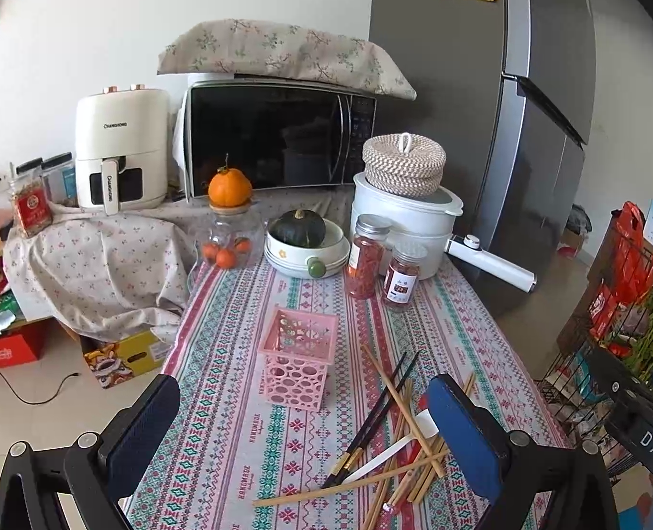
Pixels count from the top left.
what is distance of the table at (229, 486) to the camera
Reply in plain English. I'd estimate 23.0 cm.
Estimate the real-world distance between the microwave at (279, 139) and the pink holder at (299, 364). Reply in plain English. About 52.0 cm.
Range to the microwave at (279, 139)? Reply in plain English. Maybe 62.5 cm.
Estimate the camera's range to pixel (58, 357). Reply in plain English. Depth: 59.8 cm.
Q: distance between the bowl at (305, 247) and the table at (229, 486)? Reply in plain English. 42.7 cm
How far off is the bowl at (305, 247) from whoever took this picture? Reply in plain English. Depth: 56.0 cm.
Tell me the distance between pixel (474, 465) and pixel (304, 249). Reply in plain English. Roughly 47.9 cm.
